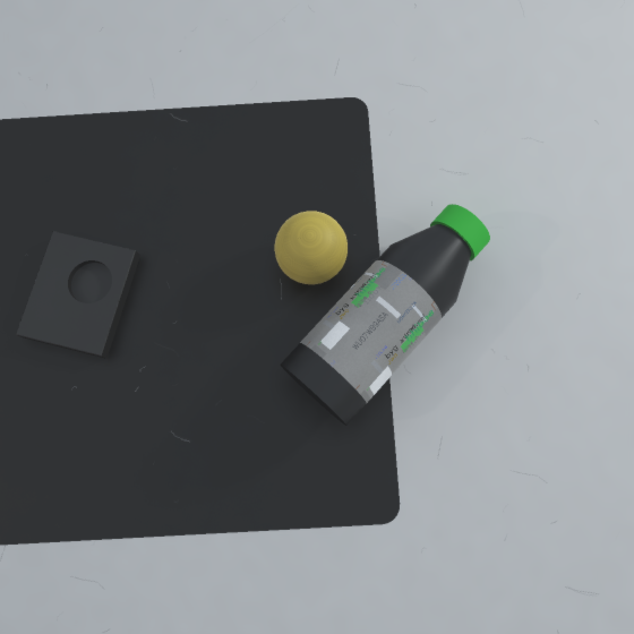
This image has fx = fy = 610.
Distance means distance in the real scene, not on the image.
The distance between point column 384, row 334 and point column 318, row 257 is 2.1 in.
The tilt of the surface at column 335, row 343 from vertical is 73 deg.
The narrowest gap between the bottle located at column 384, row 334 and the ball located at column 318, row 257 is 0.5 in.
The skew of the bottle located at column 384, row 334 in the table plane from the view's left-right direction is 48 deg.
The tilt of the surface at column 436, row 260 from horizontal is 22 deg.
